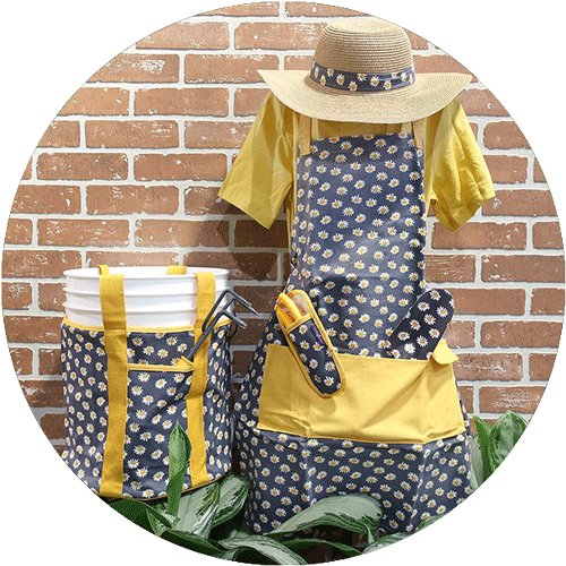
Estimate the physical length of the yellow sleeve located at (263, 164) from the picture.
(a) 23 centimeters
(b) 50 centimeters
a
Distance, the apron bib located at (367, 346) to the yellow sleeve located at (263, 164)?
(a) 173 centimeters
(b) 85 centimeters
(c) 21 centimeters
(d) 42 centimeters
d
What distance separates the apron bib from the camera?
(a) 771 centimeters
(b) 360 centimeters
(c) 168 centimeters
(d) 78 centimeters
c
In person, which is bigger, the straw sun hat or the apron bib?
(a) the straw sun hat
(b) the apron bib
b
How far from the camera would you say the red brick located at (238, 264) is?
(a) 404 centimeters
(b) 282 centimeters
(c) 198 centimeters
c
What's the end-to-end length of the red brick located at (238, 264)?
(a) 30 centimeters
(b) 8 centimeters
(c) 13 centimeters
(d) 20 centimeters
d
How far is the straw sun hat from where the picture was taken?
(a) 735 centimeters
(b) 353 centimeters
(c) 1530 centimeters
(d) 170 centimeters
d
